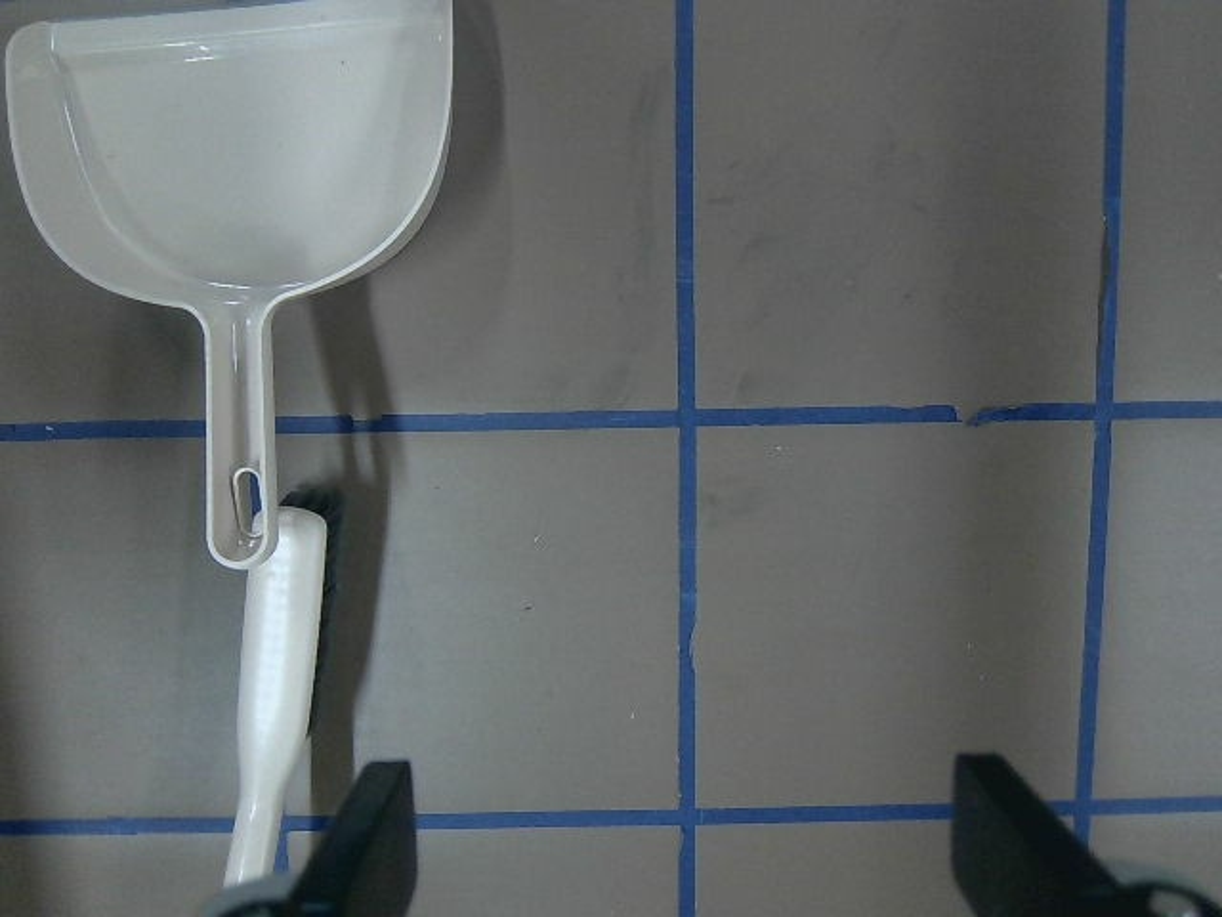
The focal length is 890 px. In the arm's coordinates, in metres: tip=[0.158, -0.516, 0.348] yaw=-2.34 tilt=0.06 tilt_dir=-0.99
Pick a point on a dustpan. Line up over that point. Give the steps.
Dustpan: pixel (226, 161)
Going straight down, the gripper lands at: (633, 535)
Offset right in the image ≈ -0.217 m
Offset up in the image ≈ 0.211 m
Image right, in the arm's axes = (cos(yaw), sin(yaw)) = (cos(-2.34), sin(-2.34)) = (-0.696, -0.718)
Image up, in the arm's axes = (-sin(yaw), cos(yaw)) = (0.718, -0.696)
Move = offset right * image right + offset up * image up = -0.217 * (-0.696, -0.718) + 0.211 * (0.718, -0.696) = (0.303, 0.009) m
Target = tip + move = (0.158, -0.516) + (0.303, 0.009) = (0.461, -0.507) m
Length of the move = sqrt(0.303^2 + 0.009^2) = 0.303 m
Lined up before moving (within 0.02 m)? 0.303 >= 0.02, so no
